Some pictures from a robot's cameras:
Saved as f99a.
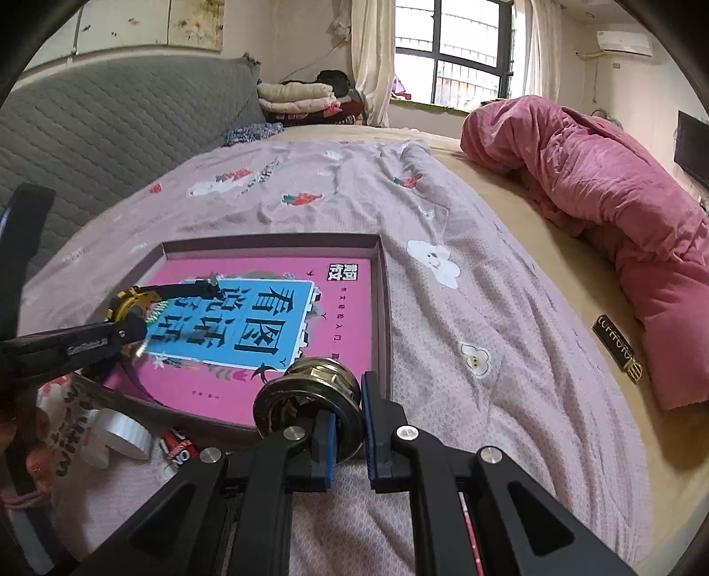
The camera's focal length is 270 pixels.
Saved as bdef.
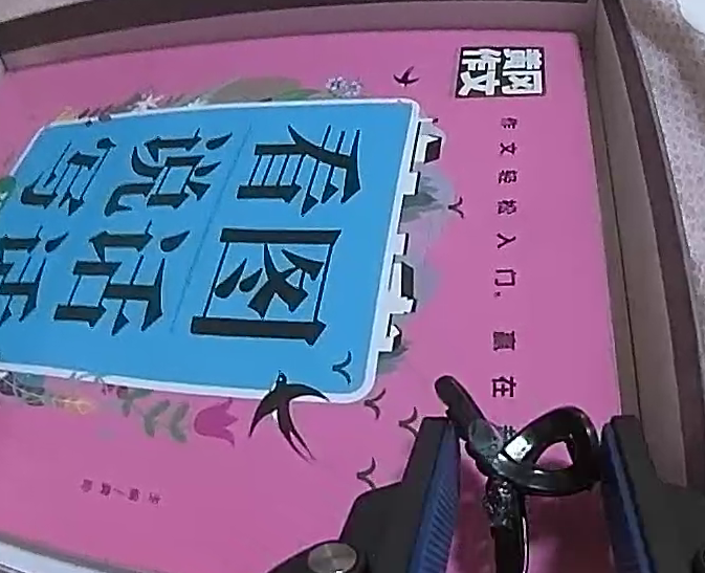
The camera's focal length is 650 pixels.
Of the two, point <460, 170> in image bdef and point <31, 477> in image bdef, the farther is point <460, 170> in image bdef.
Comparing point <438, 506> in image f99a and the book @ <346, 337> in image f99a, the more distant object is the book @ <346, 337> in image f99a.
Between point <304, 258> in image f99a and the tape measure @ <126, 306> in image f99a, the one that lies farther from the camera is point <304, 258> in image f99a.
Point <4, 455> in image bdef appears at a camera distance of 16.1 cm.
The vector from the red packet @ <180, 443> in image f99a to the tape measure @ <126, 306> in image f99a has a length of 11.6 cm.
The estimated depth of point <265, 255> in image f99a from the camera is 31.3 cm.
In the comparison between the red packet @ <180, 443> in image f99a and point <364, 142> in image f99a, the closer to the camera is the red packet @ <180, 443> in image f99a.
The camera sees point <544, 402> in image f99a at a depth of 17.3 cm.
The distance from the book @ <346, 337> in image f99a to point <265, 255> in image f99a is 16.3 cm.
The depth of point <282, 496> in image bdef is 14.1 cm.
